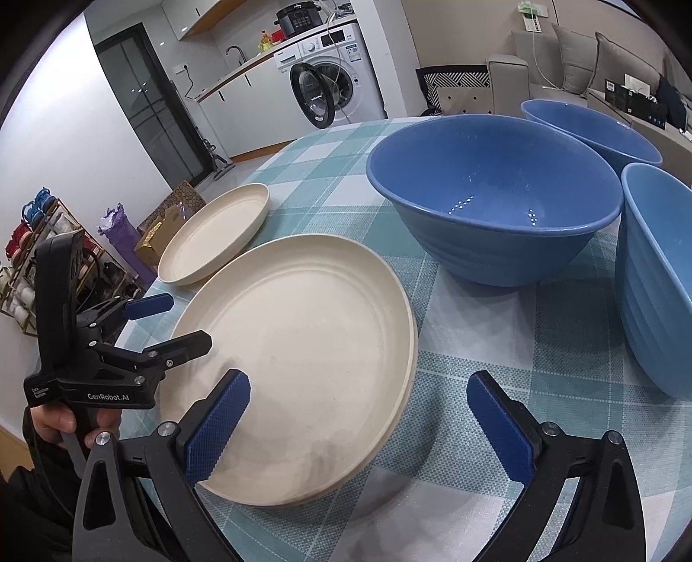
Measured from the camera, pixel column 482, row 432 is 0.12 metres away.
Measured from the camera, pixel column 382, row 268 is 0.17 metres away.
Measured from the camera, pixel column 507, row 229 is 0.09 metres away.
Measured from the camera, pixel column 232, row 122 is 1.83 metres away.
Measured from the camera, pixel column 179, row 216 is 1.18 metres away.
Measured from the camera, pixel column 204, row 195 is 2.01 metres away.
